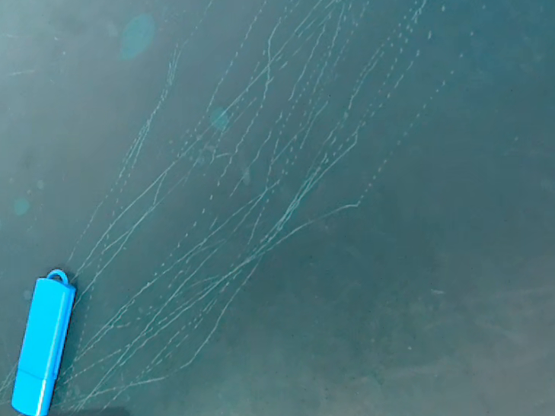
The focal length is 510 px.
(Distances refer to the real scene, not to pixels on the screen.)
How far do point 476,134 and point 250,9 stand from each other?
3.70 inches

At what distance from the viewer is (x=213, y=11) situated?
0.703 feet

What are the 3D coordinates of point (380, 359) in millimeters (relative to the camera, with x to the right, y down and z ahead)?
(32, 46, 172)

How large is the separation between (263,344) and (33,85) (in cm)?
15.6

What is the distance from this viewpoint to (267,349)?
0.180 meters

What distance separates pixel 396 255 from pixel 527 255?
0.036 metres

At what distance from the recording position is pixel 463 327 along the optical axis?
0.170m

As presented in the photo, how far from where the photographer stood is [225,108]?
0.203 m

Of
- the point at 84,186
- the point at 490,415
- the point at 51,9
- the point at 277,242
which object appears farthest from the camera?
the point at 51,9

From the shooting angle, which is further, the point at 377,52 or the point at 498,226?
the point at 377,52

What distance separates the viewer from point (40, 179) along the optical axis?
21.7 centimetres

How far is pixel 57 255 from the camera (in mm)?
208

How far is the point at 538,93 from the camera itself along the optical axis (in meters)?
0.180

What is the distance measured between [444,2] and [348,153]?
0.056m

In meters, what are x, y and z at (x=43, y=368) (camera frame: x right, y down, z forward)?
(-0.096, 0.061, 0.191)

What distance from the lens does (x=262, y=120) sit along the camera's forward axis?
0.199 m

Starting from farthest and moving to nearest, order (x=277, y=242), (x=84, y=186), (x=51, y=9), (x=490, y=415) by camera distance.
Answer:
(x=51, y=9) → (x=84, y=186) → (x=277, y=242) → (x=490, y=415)

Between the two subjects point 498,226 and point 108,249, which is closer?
point 498,226

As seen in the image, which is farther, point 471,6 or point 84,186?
point 84,186

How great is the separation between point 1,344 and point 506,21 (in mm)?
223

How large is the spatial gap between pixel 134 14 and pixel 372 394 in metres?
0.172

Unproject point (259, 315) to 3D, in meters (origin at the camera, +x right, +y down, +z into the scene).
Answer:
(-0.008, 0.036, 0.183)

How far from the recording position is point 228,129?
0.201 meters
